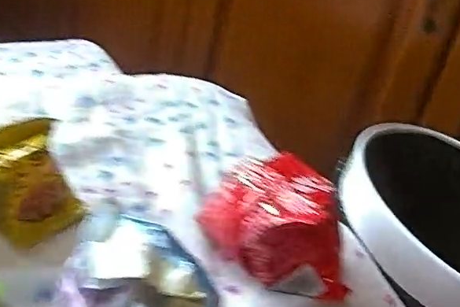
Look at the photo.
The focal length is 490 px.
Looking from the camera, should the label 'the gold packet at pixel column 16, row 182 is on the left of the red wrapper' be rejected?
No
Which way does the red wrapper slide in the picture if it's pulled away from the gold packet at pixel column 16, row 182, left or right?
Right
